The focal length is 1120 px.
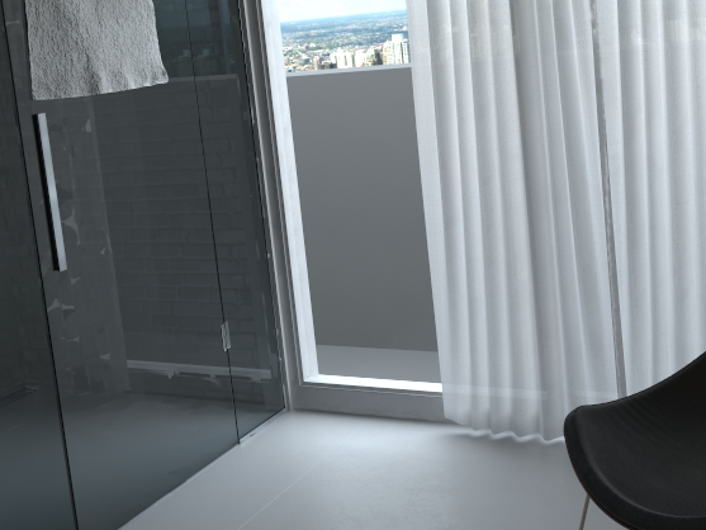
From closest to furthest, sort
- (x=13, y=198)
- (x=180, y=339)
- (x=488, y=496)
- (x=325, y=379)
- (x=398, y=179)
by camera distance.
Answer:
(x=13, y=198)
(x=488, y=496)
(x=180, y=339)
(x=398, y=179)
(x=325, y=379)

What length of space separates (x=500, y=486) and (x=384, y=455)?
46 centimetres

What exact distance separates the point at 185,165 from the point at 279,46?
63 cm

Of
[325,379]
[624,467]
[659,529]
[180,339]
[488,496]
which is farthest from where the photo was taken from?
[325,379]

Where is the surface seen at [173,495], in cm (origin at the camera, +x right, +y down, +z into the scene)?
(-58, 73, 361)

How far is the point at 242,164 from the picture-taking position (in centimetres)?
397

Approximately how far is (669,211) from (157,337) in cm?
163

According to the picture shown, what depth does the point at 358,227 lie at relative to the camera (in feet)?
13.2

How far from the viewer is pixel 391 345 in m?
4.09

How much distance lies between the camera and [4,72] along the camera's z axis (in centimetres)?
296

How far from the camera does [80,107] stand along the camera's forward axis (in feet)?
10.5

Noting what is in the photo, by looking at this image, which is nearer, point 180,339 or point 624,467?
point 624,467

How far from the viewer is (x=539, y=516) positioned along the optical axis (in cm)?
324

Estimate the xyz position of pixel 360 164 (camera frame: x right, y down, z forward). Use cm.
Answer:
(3, -36, 396)

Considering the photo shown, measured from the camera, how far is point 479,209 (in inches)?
146

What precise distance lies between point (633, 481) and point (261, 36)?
2108mm

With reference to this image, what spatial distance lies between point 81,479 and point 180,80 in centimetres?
130

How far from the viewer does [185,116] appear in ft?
12.0

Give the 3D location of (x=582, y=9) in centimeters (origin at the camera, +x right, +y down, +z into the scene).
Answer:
(69, -77, 335)

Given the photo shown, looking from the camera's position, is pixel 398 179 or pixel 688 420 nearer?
pixel 688 420

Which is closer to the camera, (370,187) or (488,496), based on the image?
(488,496)

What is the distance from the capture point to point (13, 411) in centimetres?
325

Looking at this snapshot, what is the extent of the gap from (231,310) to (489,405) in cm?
94
